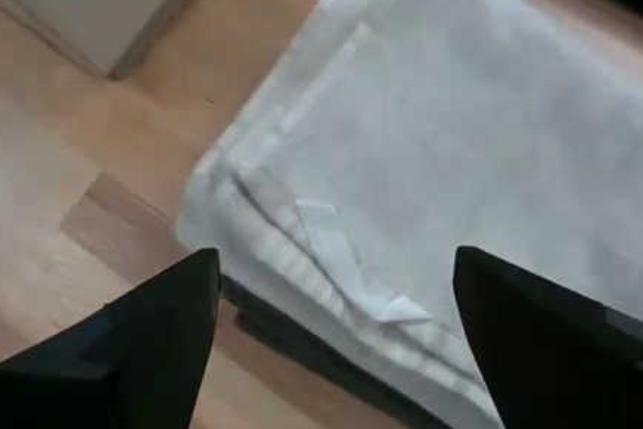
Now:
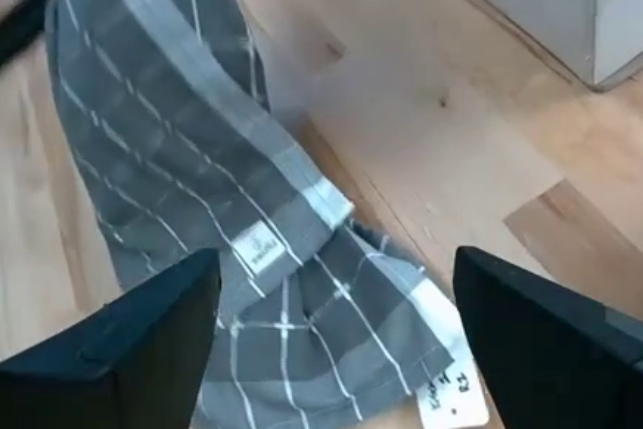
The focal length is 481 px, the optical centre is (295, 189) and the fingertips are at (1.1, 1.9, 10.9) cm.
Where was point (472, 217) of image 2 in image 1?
[31, 232]
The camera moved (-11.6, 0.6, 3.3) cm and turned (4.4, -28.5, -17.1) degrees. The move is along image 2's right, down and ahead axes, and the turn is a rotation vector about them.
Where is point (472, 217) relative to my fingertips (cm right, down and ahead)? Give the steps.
Match in image 1: (31, 232)
Lens distortion: small
Corrected for the turn = (31, 232) rotated by (-4.4, 28.5, 17.1) degrees = (283, 225)
Disparity in x = 283 - 472 = -189 px
Pixels from centre = 283 - 295 = -12 px
Depth = (focal length * move right - pixels from centre * move ahead) / disparity = (481 * (-11.6) - (-12) * 3.3) / (-189) = (-5579.6 - (-39.6)) / (-189) = -5540 / (-189) = 29.3 cm
Right of the camera = (x - centre x) * depth / focal length = (472 - 295) * 29.3 / 481 = 10.8 cm
Down from the camera = (y - centre y) * depth / focal length = (217 - 189) * 29.3 / 481 = 1.7 cm
Offset = (right, down, depth) - fingertips = (10.8, 1.7, 29.3) - (1.1, 1.9, 10.9) = (9.7, -0.2, 18.4) cm
If I closed now, would that point be between the fingertips? no
